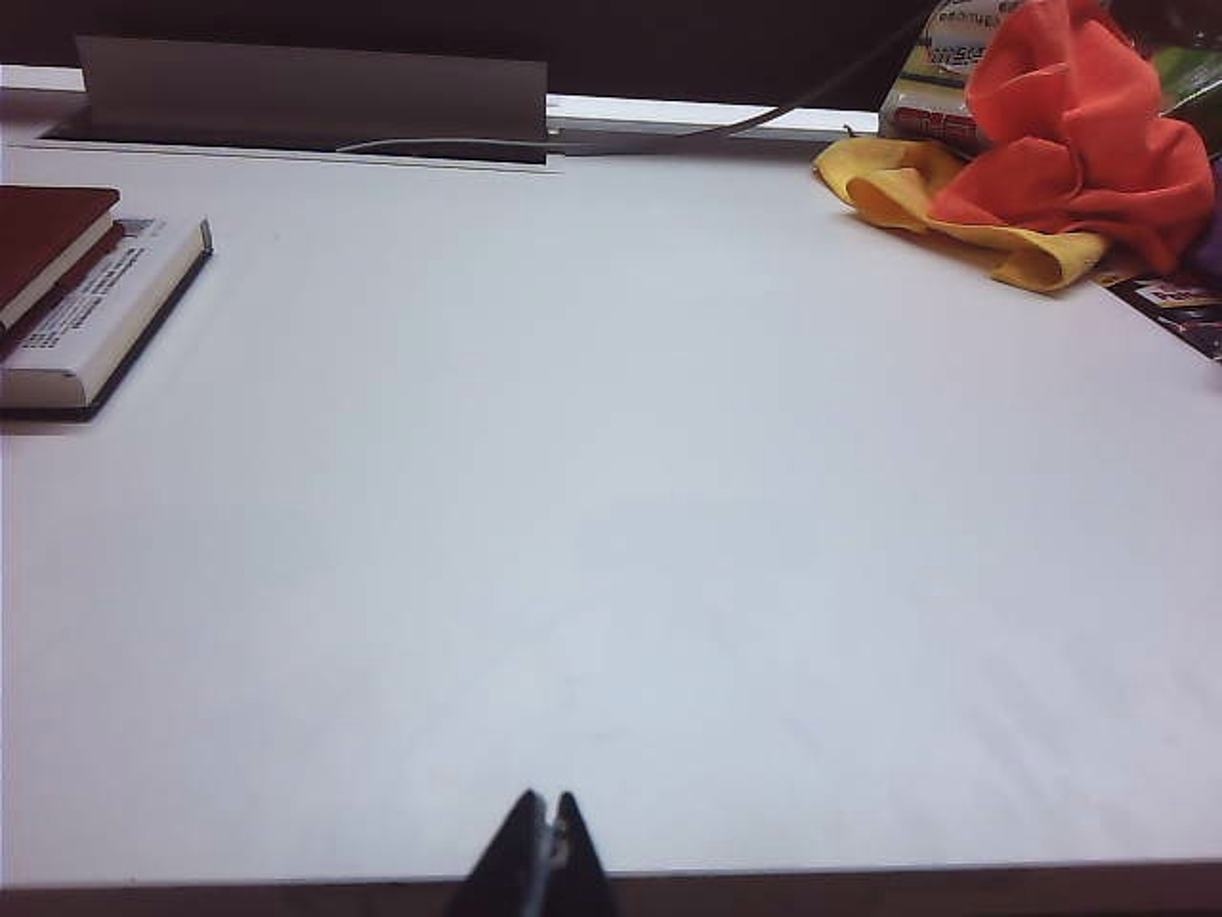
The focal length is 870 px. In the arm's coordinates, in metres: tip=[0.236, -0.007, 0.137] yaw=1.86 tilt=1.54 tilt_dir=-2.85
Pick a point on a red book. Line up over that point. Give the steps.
Red book: pixel (42, 230)
Going straight down, the gripper lands: below the picture
Offset right in the picture ≈ -0.258 m
Offset up in the picture ≈ 0.319 m
Picture right, in the arm's axes = (cos(yaw), sin(yaw)) = (cos(1.86), sin(1.86)) = (-0.285, 0.958)
Picture up, in the arm's axes = (-sin(yaw), cos(yaw)) = (-0.958, -0.285)
Move = offset right × picture right + offset up × picture up = -0.258 × (-0.285, 0.958) + 0.319 × (-0.958, -0.285) = (-0.232, -0.338) m
Goal = tip + move = (0.236, -0.007) + (-0.232, -0.338) = (0.004, -0.345) m
Distance to move = √((-0.232)² + (-0.338)²) = 0.410 m
Lined up to begin with (within 0.02 m)? 0.410 ≥ 0.02, so no
